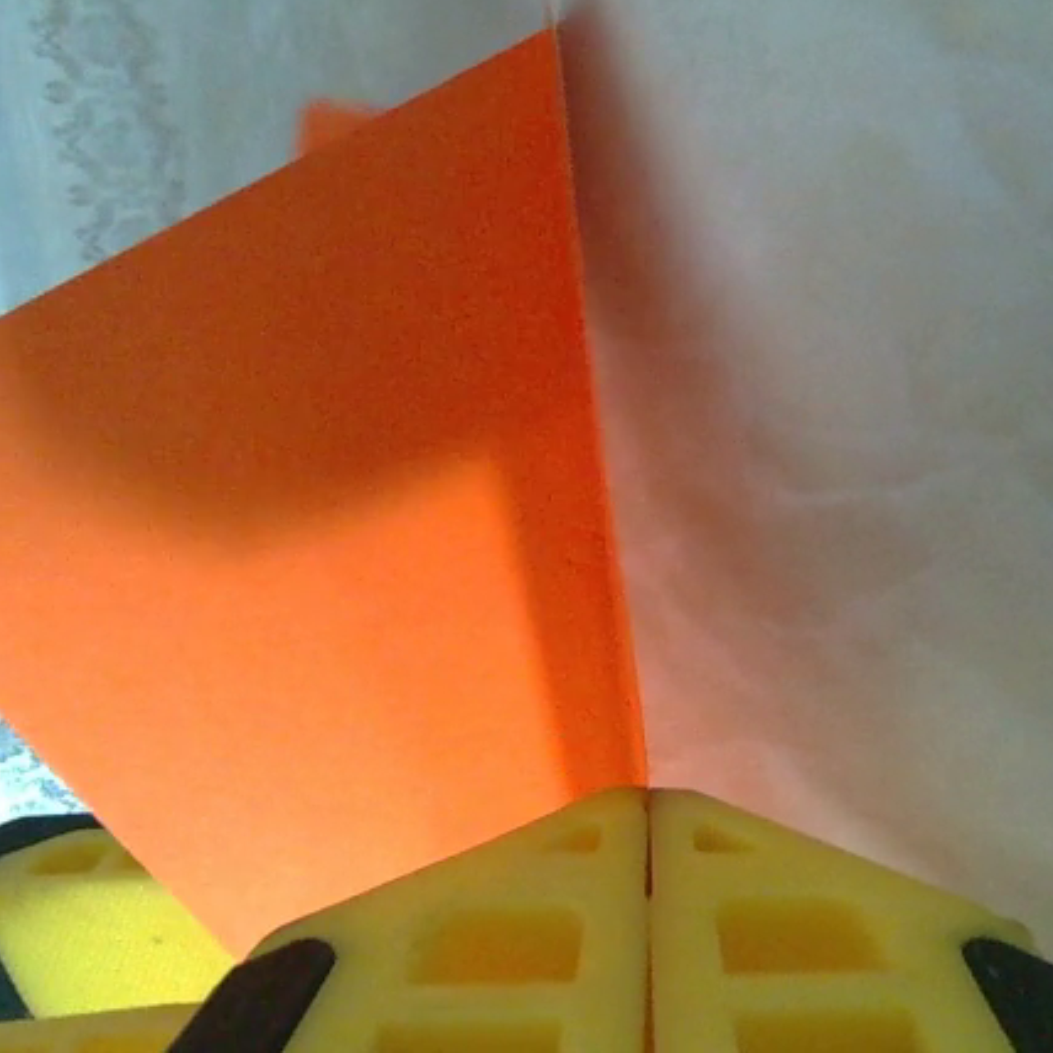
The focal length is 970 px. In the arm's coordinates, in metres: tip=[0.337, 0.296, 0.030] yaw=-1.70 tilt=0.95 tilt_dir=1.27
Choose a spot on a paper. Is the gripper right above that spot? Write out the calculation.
Paper: pixel (242, 512)
Where the gripper would land: (784, 772)
Offset right in the image ≈ -0.043 m
Offset up in the image ≈ 0.026 m
Image right, in the arm's axes = (cos(yaw), sin(yaw)) = (cos(-1.70), sin(-1.70)) = (-0.129, -0.992)
Image up, in the arm's axes = (-sin(yaw), cos(yaw)) = (0.992, -0.129)
Move = offset right * image right + offset up * image up = -0.043 * (-0.129, -0.992) + 0.026 * (0.992, -0.129) = (0.031, 0.039) m
Target = tip + move = (0.337, 0.296) + (0.031, 0.039) = (0.368, 0.335) m
Distance to move = sqrt(0.031^2 + 0.039^2) = 0.050 m
Lined up (within 0.02 m)? 0.050 >= 0.02, so no
